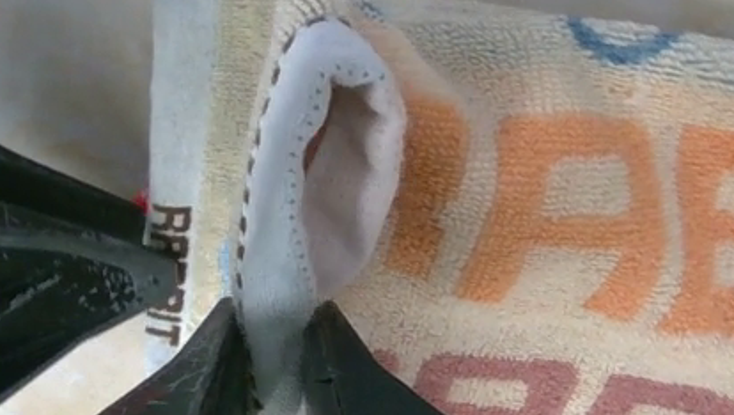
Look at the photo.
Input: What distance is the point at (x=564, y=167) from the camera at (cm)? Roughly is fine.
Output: 15 cm
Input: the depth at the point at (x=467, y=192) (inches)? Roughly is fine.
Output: 6 in
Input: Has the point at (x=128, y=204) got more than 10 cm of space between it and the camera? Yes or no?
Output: Yes
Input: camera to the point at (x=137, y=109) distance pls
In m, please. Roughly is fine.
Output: 0.19 m
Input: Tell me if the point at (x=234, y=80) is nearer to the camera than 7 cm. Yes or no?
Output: No
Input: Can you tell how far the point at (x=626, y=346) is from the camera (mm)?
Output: 169 mm
